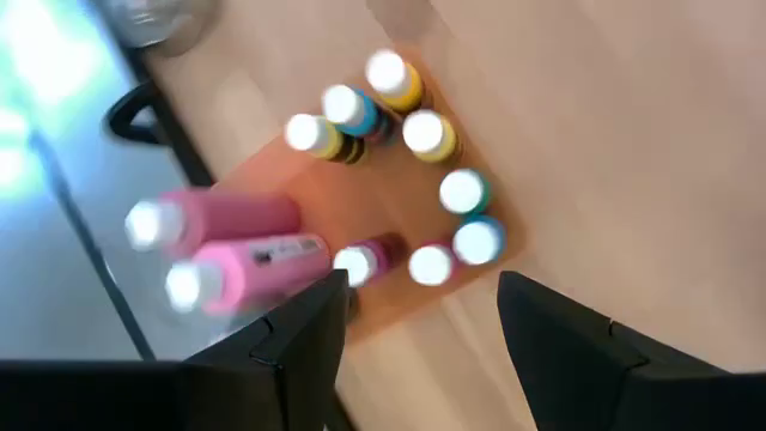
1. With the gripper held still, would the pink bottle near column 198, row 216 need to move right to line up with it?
yes
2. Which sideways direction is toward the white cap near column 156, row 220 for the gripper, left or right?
left
